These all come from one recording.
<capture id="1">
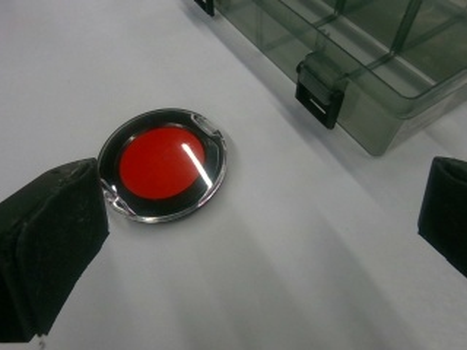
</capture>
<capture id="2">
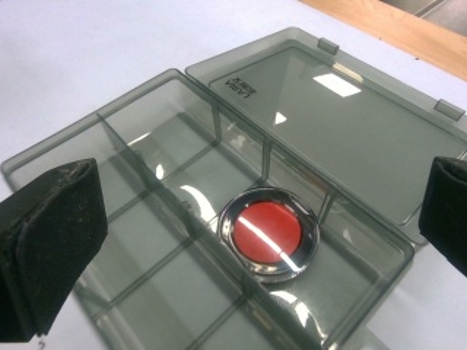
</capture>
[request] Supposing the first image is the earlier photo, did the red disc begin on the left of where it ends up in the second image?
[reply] yes
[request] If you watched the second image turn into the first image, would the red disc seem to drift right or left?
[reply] left
